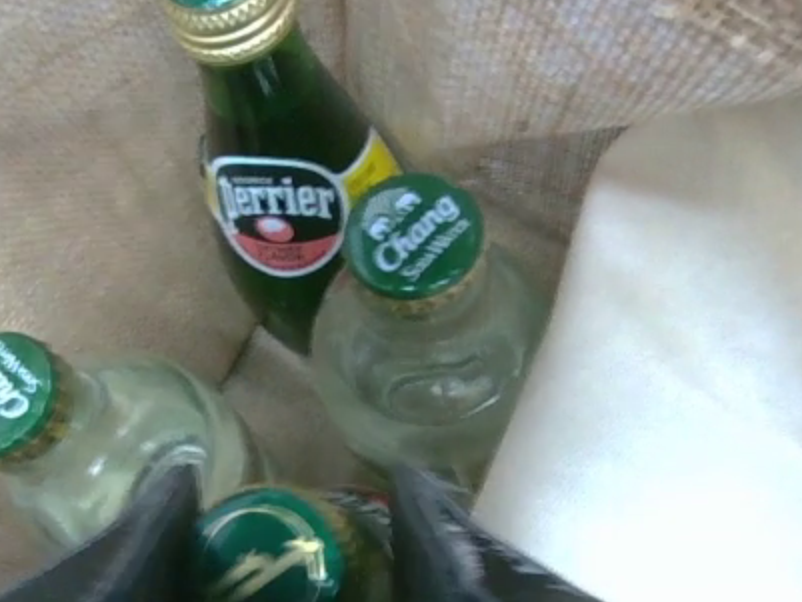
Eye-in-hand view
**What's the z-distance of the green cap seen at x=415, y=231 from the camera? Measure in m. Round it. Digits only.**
0.15

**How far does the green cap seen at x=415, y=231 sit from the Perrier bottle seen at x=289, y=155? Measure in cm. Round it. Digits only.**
6

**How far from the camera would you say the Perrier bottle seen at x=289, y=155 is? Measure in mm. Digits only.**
194

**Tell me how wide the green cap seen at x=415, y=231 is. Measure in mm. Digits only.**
26

